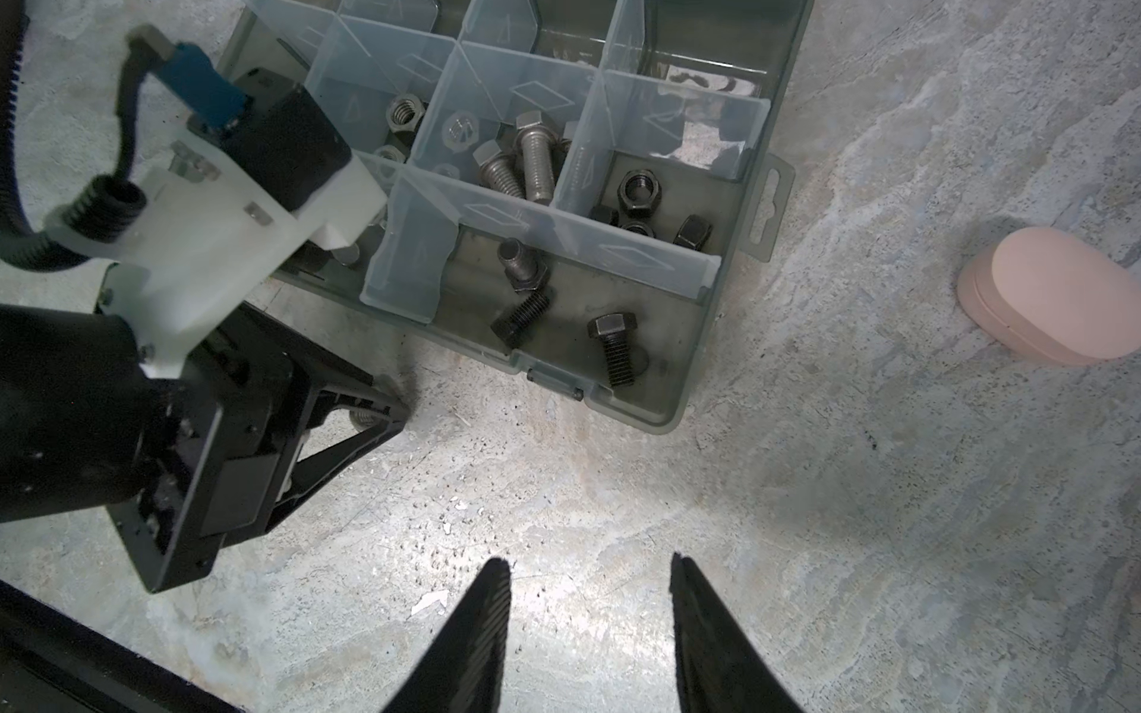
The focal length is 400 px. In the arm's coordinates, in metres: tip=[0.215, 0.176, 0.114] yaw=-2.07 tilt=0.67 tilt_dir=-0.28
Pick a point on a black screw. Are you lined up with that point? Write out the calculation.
Black screw: pixel (508, 328)
Spot straight below the gripper: (619, 500)
Error right in the picture: about -0.052 m
Error up in the picture: about 0.081 m
Picture right, in the arm's axes = (cos(yaw), sin(yaw)) = (cos(-2.07), sin(-2.07)) = (-0.479, -0.878)
Picture up, in the arm's axes = (-sin(yaw), cos(yaw)) = (0.878, -0.479)
Move = error right * picture right + error up * picture up = -0.052 * (-0.479, -0.878) + 0.081 * (0.878, -0.479) = (0.096, 0.007) m
New position = tip + move = (0.215, 0.176) + (0.096, 0.007) = (0.311, 0.183) m
Length of the move = sqrt(0.096^2 + 0.007^2) = 0.096 m
Lined up (within 0.02 m)? 0.096 >= 0.02, so no
